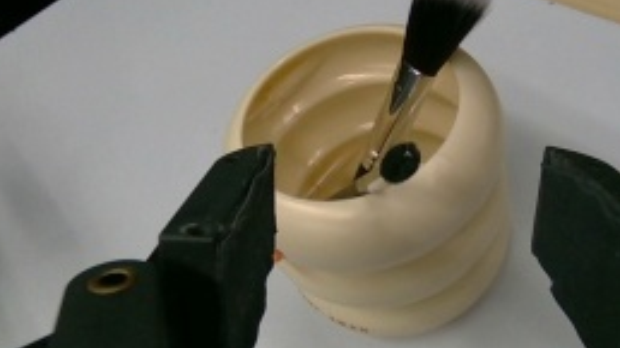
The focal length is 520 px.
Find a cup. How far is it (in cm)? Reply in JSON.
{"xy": [392, 253], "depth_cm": 16.4}
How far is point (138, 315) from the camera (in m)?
0.061
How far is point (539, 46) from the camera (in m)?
0.313
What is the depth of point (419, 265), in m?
0.179
